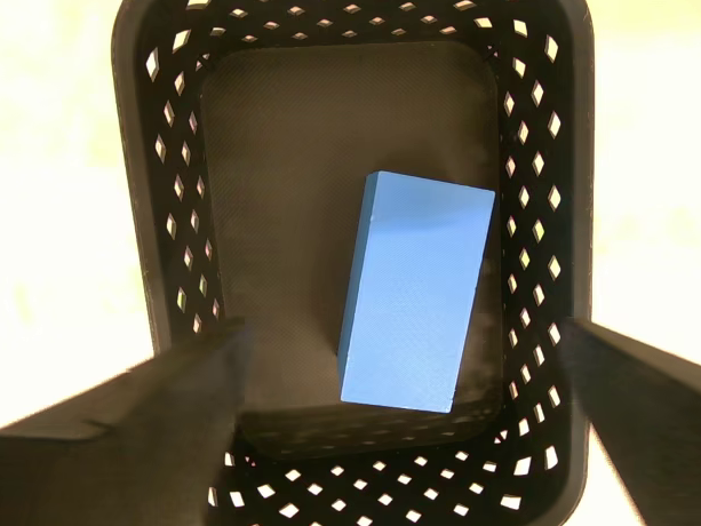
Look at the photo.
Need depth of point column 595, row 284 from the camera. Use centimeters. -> 20.4 centimeters.
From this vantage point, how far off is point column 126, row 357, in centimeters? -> 19.5 centimeters.
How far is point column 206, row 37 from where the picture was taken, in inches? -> 6.1 inches.
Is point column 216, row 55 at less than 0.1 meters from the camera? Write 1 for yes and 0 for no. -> 0
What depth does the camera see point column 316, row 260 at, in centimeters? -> 19.1 centimeters.
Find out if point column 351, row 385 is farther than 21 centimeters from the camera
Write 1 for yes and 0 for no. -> 0
